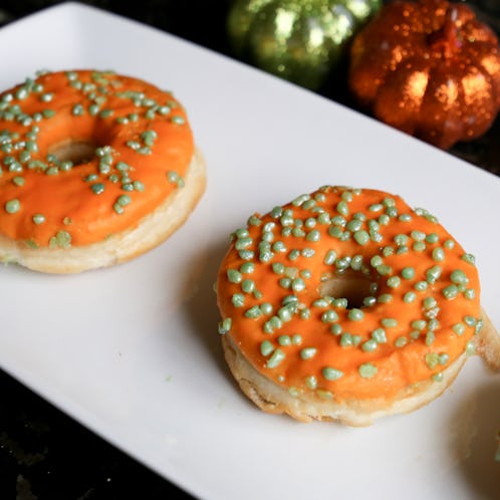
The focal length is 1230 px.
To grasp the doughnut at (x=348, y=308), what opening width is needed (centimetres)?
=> I'd estimate 8.2 cm.
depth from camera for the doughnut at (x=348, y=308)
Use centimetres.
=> Estimated at 40.2 cm.
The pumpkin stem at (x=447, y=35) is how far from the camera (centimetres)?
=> 46.0 cm.
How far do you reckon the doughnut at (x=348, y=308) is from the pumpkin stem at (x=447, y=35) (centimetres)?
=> 12.0 cm or so.
